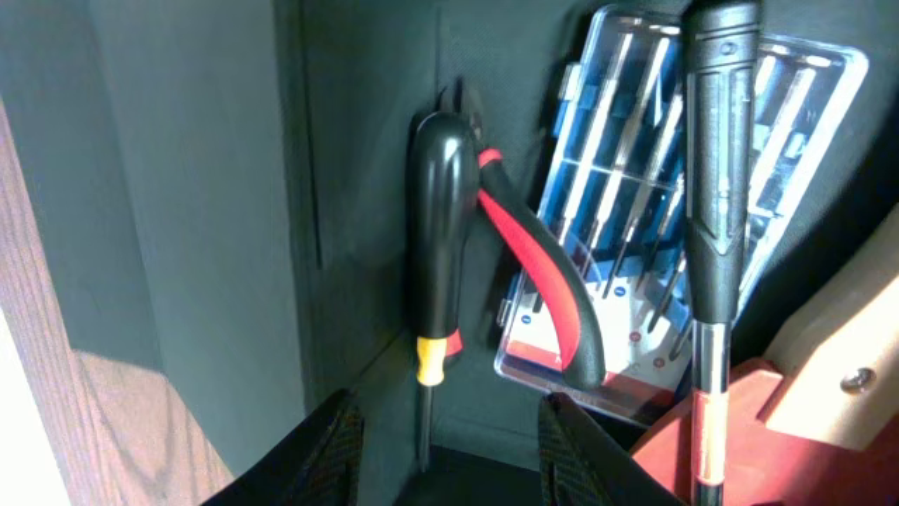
[request] Is rightward gripper motion going to take it away from the curved black-and-red handle at x=538, y=252? Write 1 for yes and 0 for no.
[reply] 0
[request] Is the straight-line separation between the black handle at x=441, y=177 and the gripper's fingertips at most 1.5 inches? Write 1 for yes and 0 for no.
[reply] 0
[request] Hey, if I nudge the gripper 3.5 inches forward, are the fingertips going to end up past the curved black-and-red handle at x=538, y=252? Write 1 for yes and 0 for no.
[reply] 1
